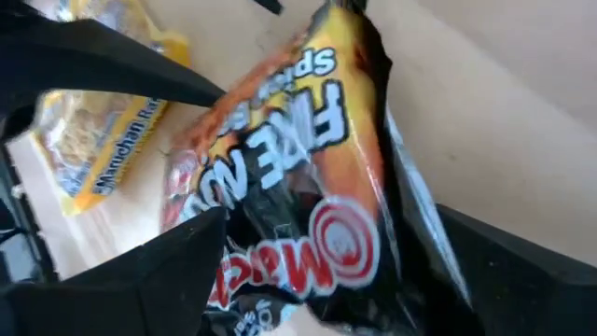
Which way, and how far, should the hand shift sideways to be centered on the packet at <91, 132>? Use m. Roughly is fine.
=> Something like 0.13 m to the left.
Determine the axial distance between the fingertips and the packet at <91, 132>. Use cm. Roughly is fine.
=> 8 cm in the pointing direction.
